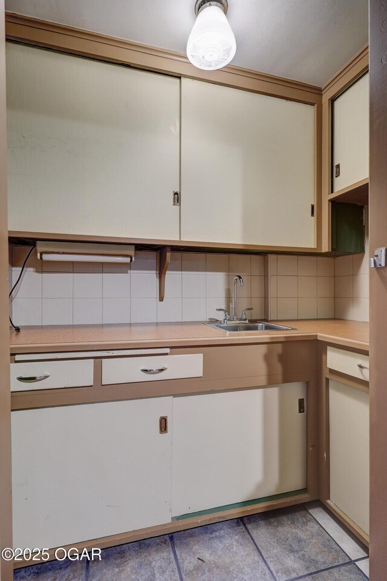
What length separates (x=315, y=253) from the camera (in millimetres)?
1832

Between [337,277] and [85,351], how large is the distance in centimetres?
176

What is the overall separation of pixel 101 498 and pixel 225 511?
0.58 metres

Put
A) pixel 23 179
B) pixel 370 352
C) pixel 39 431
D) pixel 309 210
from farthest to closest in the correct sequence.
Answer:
pixel 309 210
pixel 23 179
pixel 39 431
pixel 370 352

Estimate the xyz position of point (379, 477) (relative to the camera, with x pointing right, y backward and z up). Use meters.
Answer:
(0.51, -0.81, -0.52)

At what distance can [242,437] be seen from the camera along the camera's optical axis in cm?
139

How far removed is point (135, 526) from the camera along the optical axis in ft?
4.08

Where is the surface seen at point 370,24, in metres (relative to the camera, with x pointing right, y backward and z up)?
(0.50, -0.82, 0.74)

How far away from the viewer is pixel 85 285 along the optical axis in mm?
1671

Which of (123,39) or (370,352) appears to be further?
(123,39)

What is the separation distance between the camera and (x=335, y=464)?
1.41m

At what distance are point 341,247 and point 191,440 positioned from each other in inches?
55.2

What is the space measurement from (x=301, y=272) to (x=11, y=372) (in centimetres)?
178

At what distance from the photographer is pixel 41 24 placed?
1.32 meters

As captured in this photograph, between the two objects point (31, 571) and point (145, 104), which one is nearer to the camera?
point (31, 571)

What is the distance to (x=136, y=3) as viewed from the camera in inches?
48.7

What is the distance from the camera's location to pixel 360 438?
1.26 meters

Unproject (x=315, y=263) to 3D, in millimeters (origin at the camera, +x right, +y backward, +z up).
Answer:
(869, -2082, 191)

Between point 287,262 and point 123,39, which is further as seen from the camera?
point 287,262

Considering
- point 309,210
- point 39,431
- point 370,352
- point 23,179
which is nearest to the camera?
point 370,352

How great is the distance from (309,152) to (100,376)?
170cm

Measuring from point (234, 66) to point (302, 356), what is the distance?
1.59 m

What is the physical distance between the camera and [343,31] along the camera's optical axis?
1.37 meters
